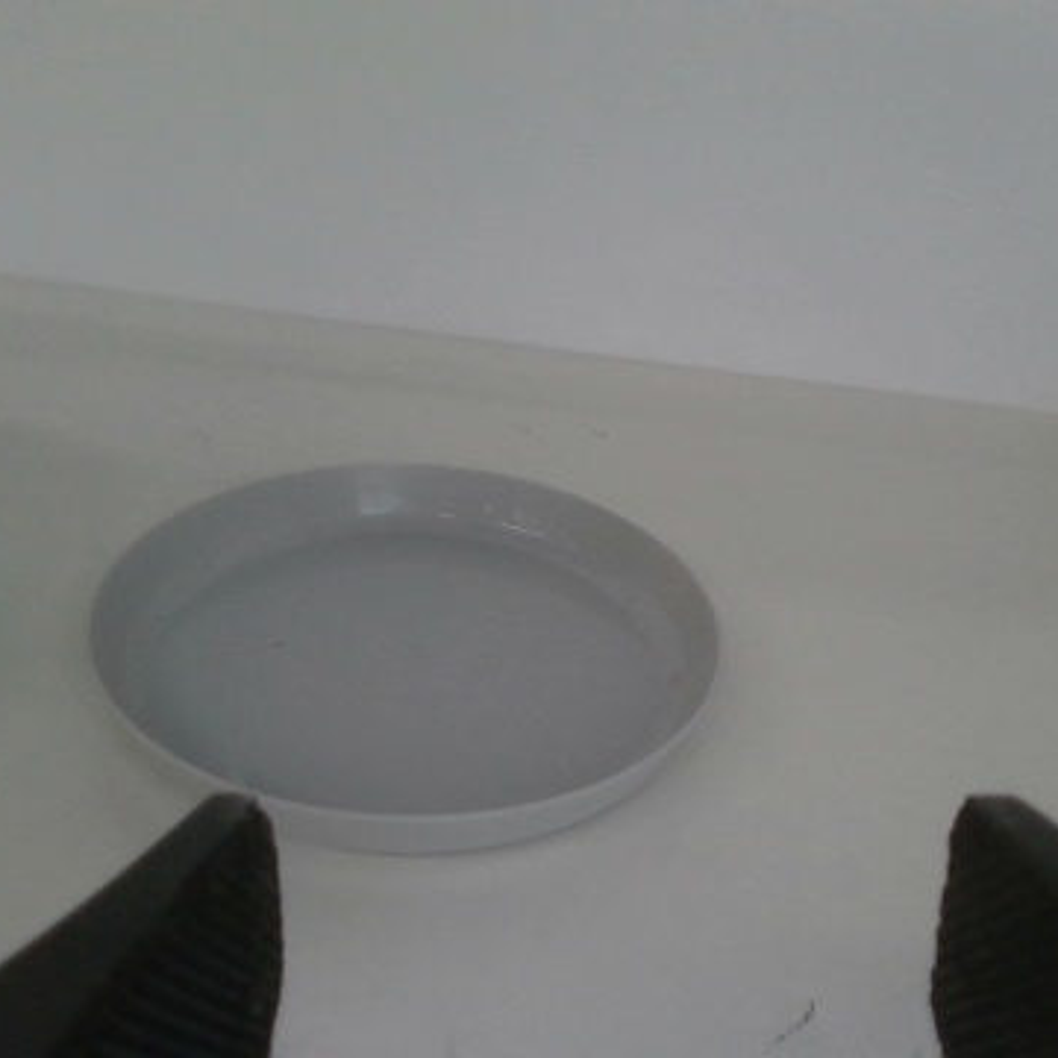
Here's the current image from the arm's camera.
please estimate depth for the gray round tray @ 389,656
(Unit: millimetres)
411

